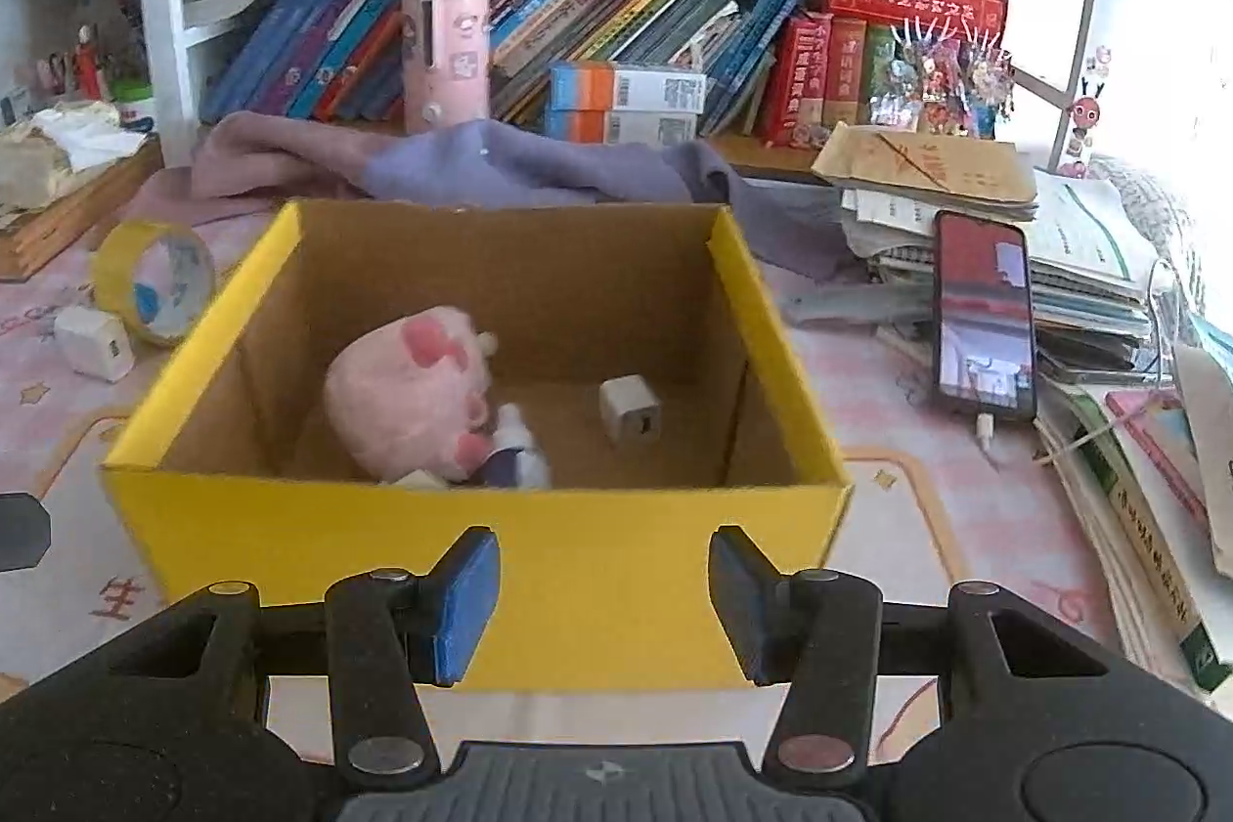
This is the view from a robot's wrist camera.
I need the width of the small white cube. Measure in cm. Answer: 3.2 centimetres.
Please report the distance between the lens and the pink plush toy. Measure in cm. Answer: 32.7 centimetres.
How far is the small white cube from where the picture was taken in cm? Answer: 38.3 centimetres.
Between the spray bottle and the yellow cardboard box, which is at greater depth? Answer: The spray bottle.
